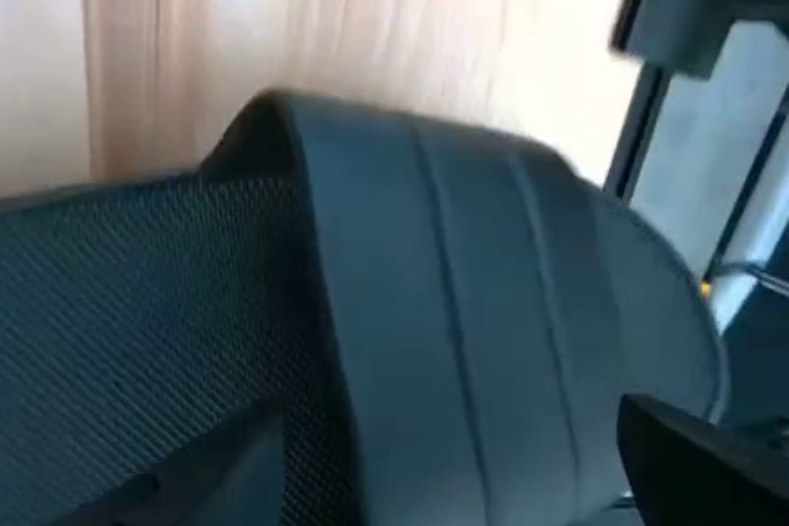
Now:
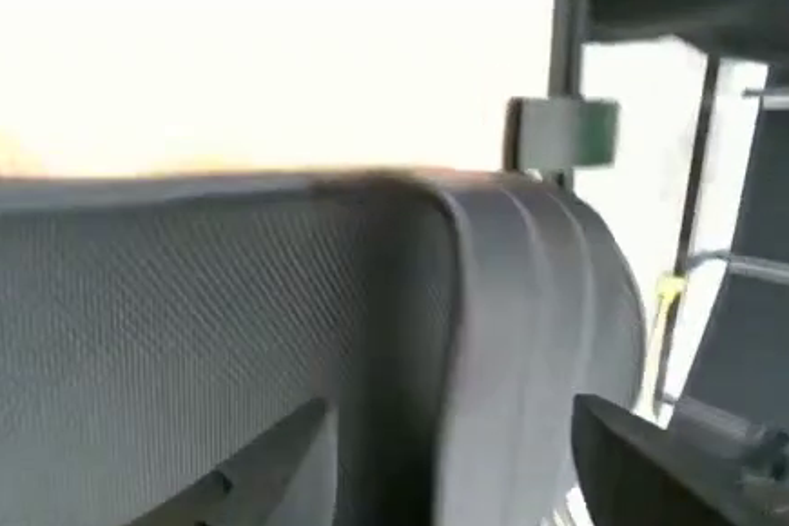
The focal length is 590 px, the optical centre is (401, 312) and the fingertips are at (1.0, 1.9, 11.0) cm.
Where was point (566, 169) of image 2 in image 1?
[668, 69]
